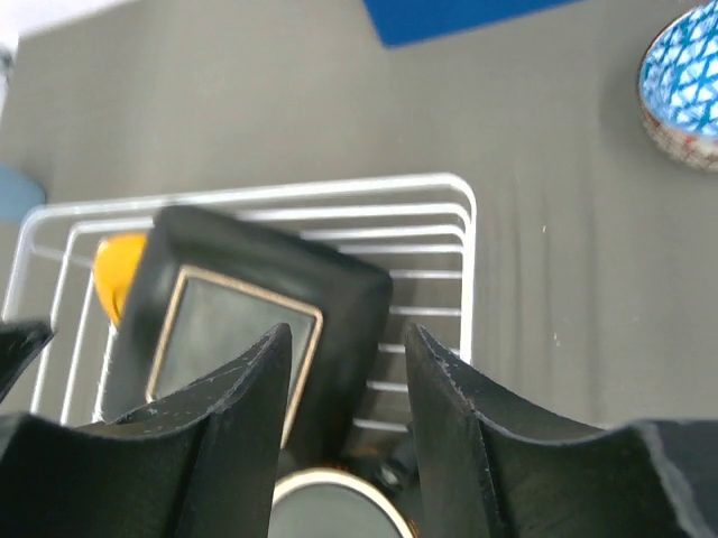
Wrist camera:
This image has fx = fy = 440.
camera to the speckled blue-and-white bowl at 684,84 distance pls
[A] 611 millimetres [B] 1263 millimetres [C] 296 millimetres
[C]
Compute the depth of point 274,283 in camera coordinates.
[A] 200 millimetres [B] 306 millimetres
[B]
Roughly how much farther back than point 562,350 is point 292,100?
[A] 454 millimetres [B] 142 millimetres [C] 812 millimetres [D] 254 millimetres
[B]
Is point 327,150 nearer the camera than point 652,266 is?
[A] Yes [B] No
[B]
how about point 628,490, is it farther than 50 millimetres from the camera
[A] No [B] Yes
[A]
Tell me how far into the scene point 329,234 sits, measured from the camera.
[A] 164 millimetres [B] 259 millimetres [C] 410 millimetres [D] 103 millimetres
[C]
How long would a straight line from the speckled blue-and-white bowl at 684,84 to point 292,100 be?
[A] 172 millimetres [B] 340 millimetres [C] 87 millimetres
[B]
